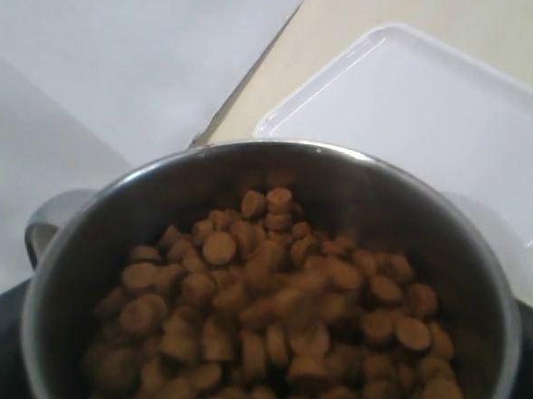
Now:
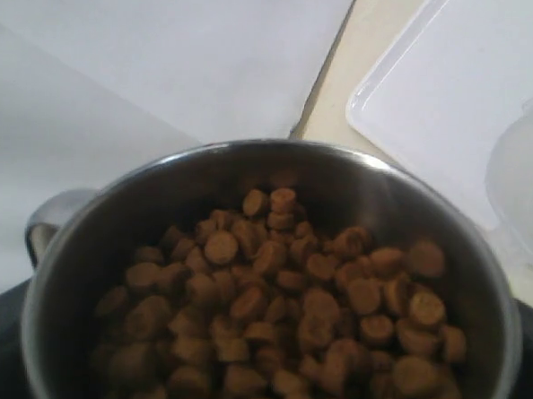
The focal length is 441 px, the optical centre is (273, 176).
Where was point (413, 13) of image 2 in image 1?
[332, 57]
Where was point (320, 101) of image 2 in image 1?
[229, 119]
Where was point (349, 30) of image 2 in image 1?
[270, 58]
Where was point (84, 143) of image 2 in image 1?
out of view
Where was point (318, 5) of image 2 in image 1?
[246, 26]
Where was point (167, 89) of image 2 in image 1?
[65, 63]
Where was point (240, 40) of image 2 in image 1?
[159, 35]
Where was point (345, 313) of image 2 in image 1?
on the gripper
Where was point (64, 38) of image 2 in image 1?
out of view
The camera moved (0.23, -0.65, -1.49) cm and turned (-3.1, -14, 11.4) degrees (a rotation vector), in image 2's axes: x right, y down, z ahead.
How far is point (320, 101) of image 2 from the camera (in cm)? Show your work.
Match in image 1: (229, 119)
Lens distortion: small
Corrected for the turn = (229, 119) rotated by (3.1, 14, -11.4) degrees = (324, 94)
Disparity in y = 94 - 101 = -7 px, too small to triangulate
Estimated depth ≈ 51.2 cm
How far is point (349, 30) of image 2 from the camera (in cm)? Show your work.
Match in image 1: (270, 58)
Lens distortion: small
Corrected for the turn = (270, 58) rotated by (3.1, 14, -11.4) degrees = (353, 21)
Disparity in y = 21 - 30 = -9 px, too small to triangulate
Estimated depth ≈ 52.3 cm
